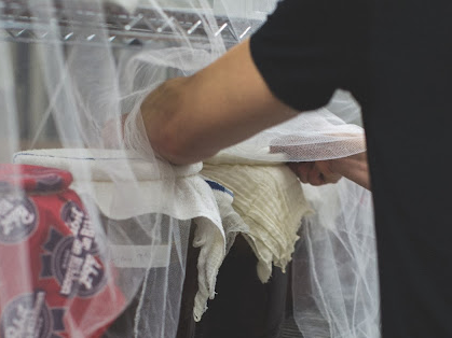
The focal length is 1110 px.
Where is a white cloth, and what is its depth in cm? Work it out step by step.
Location: (147, 196)
Edges: (26, 151), (224, 245)
Apparent span = √((224 - 26)² + (245 - 151)²) = 219 px
Physical span ≈ 36.0 cm
Distance from the camera = focal length · physical span / apparent span = 1110 · 36.0 / 219 = 182.5 cm
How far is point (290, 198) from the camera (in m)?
2.284
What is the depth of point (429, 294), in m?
1.570
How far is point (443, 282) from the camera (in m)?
1.562
